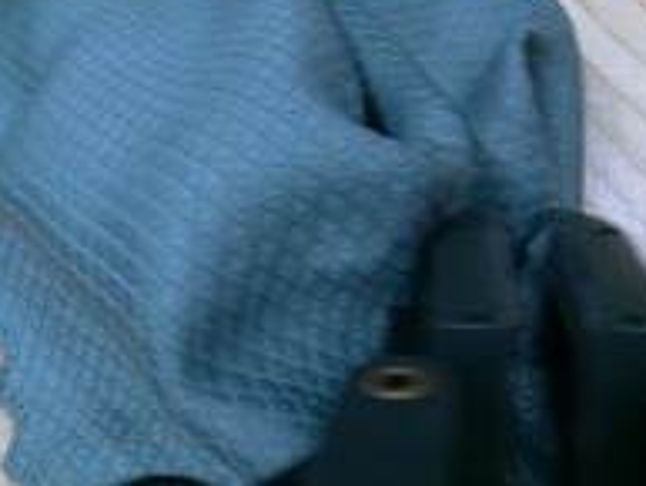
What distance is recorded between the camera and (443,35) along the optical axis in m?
0.116

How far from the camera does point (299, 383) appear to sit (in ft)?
0.309

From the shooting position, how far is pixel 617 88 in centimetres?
12.3

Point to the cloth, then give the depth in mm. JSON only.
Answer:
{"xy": [225, 162], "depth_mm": 94}

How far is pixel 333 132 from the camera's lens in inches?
3.65

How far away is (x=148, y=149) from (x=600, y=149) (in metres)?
0.070

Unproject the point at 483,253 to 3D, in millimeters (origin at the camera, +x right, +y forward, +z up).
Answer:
(20, 87, -1)

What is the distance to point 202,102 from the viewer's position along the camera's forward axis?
0.340ft

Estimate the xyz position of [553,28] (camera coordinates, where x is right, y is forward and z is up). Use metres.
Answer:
(0.035, 0.107, 0.033)

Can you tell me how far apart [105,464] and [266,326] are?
2.7 centimetres

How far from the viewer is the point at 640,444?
7.1 cm

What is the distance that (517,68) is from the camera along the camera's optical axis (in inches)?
4.01

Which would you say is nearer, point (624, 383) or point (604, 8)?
point (624, 383)

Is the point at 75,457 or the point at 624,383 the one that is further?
the point at 75,457

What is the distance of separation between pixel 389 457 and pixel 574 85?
0.243ft

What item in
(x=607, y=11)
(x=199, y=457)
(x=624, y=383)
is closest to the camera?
(x=624, y=383)

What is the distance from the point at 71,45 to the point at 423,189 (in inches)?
2.77

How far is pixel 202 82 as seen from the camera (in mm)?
107
